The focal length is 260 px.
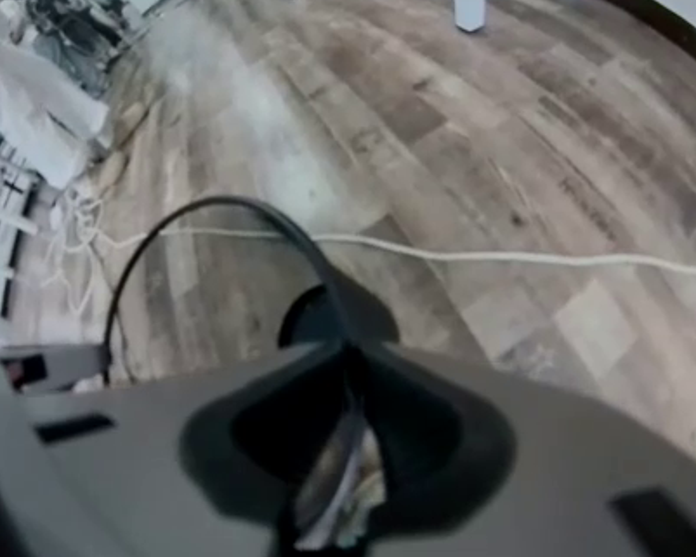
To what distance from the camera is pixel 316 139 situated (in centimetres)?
49.4

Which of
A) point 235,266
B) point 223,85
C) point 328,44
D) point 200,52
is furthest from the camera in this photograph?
point 200,52

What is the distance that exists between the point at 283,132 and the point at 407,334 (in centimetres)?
50.2

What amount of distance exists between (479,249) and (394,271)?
13.2cm

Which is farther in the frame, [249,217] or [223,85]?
[223,85]

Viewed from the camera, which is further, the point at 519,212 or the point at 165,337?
the point at 165,337

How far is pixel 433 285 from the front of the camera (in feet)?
1.23

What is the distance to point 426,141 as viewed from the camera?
417mm

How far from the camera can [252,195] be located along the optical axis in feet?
1.69

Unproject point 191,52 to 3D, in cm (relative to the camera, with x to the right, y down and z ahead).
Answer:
(-84.7, -113.3, 90.9)

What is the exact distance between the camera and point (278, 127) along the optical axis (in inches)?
21.24

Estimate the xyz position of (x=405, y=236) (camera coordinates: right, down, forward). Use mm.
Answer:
(91, -64, 400)

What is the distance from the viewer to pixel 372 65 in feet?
1.62

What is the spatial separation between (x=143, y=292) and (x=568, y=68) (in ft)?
3.73

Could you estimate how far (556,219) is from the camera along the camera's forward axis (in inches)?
12.90

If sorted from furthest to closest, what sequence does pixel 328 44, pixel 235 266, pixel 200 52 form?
pixel 200 52 > pixel 328 44 > pixel 235 266

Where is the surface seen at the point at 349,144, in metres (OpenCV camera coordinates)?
(0.003, -0.262, 0.465)

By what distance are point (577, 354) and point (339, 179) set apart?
1.556 ft

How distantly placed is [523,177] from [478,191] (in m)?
0.08

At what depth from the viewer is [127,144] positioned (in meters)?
0.84

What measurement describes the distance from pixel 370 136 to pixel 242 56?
0.75 metres

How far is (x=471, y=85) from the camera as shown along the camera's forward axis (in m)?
0.41
